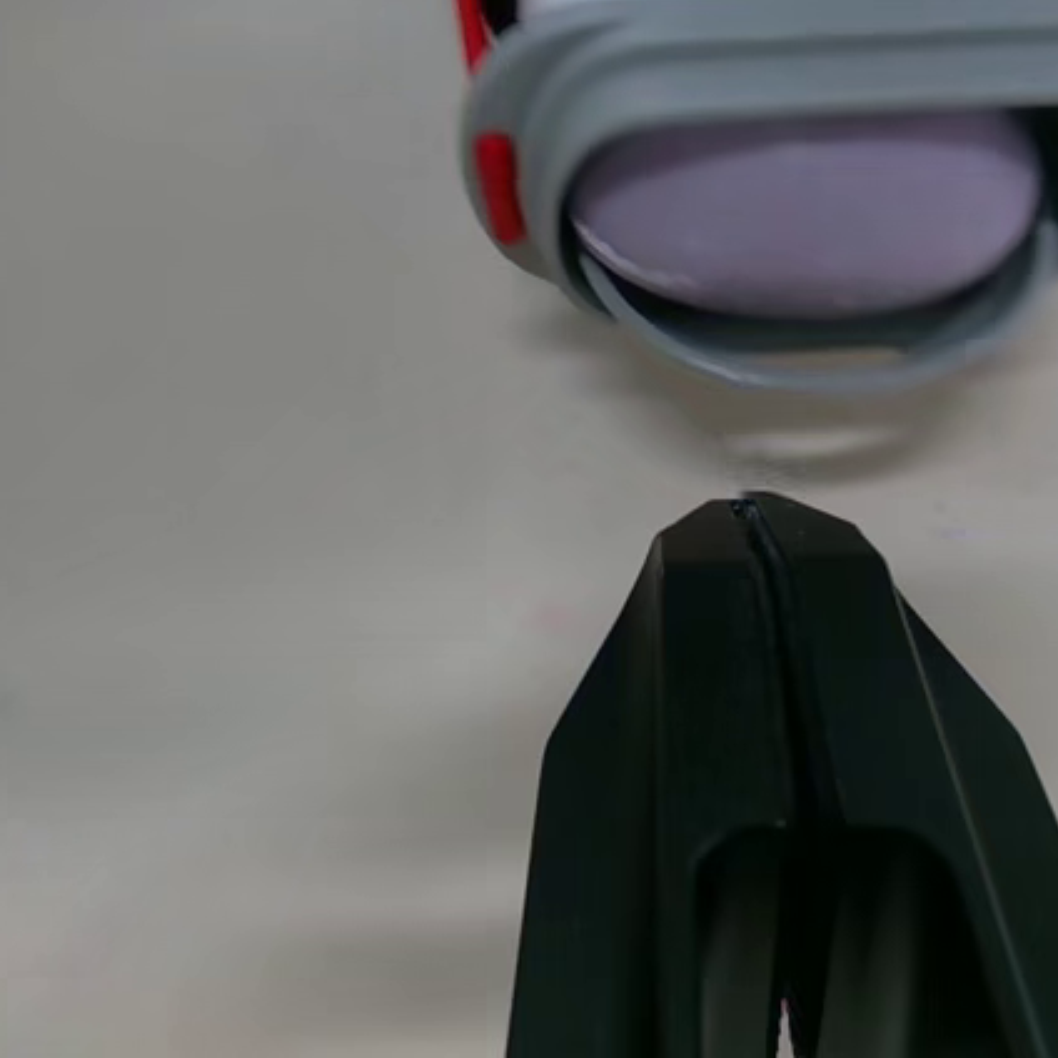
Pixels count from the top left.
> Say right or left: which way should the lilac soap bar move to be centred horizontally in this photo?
left
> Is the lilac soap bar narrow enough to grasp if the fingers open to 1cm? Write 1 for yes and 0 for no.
0
